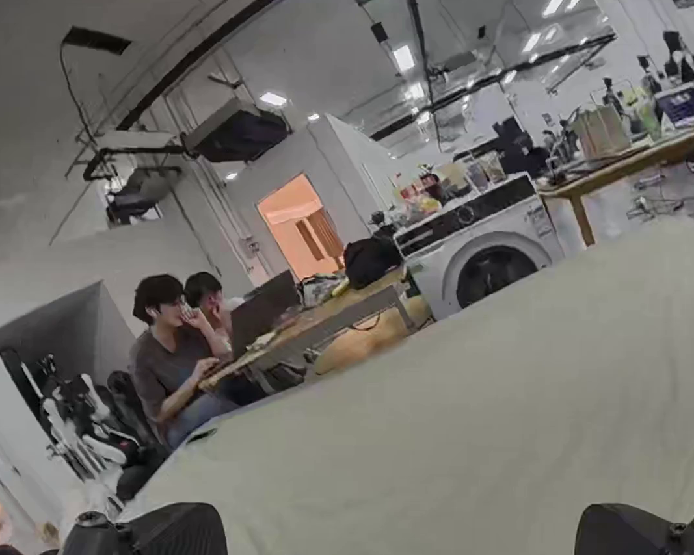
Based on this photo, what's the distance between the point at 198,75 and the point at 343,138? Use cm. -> The 3D distance between the point at 198,75 and the point at 343,138 comes to 303.3 cm.
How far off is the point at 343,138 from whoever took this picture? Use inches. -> Relative to the camera, the point at 343,138 sits at a depth of 251.9 in.
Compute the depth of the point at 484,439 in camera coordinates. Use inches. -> The point at 484,439 is at a depth of 18.9 in.
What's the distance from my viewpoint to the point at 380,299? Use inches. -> Along the camera's viewing axis, the point at 380,299 is 56.6 in out.
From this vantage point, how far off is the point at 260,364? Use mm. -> The point at 260,364 sits 1682 mm from the camera.
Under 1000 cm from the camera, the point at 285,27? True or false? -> True
